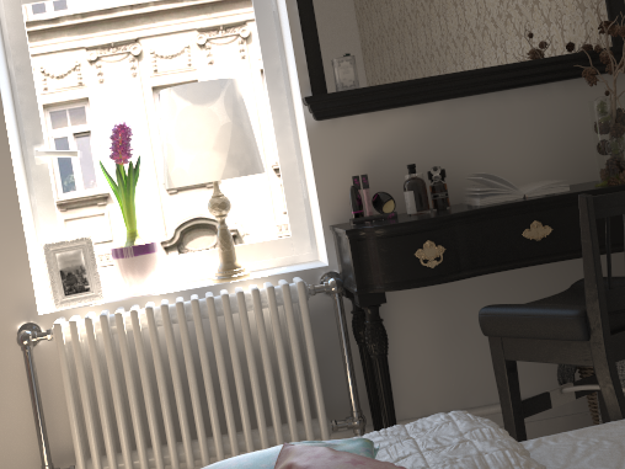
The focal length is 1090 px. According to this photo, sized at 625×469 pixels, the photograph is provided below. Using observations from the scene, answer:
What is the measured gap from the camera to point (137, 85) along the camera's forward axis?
3693 mm

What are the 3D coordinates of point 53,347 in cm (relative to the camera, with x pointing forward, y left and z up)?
(345, 83, -36)

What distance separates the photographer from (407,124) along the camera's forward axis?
3.55 meters

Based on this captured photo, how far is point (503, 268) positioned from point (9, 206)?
5.08ft

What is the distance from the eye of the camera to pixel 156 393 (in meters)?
3.50

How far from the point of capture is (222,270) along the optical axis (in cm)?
356

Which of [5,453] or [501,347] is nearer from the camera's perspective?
[501,347]

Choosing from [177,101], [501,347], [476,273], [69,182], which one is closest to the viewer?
[501,347]

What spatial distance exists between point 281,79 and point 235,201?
1.47 ft

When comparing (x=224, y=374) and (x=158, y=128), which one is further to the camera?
(x=158, y=128)

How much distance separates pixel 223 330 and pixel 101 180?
686 mm

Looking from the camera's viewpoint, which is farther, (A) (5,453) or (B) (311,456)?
(A) (5,453)

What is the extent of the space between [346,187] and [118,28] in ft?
3.16

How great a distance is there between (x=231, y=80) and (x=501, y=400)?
4.36 feet

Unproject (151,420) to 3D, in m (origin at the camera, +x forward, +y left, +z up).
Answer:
(3.34, 0.50, -0.57)

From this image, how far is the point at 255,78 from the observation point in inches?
147

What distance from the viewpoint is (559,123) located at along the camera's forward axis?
3613 millimetres

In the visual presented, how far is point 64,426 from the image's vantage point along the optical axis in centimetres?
347

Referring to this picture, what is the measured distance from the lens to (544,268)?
363 centimetres

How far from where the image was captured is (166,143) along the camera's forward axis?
11.4 feet

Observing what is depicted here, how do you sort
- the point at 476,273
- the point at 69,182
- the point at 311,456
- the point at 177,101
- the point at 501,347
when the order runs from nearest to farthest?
the point at 311,456
the point at 501,347
the point at 476,273
the point at 177,101
the point at 69,182

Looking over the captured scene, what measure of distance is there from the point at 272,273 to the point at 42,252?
753mm

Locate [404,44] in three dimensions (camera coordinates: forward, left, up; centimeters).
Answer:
(353, -30, 62)
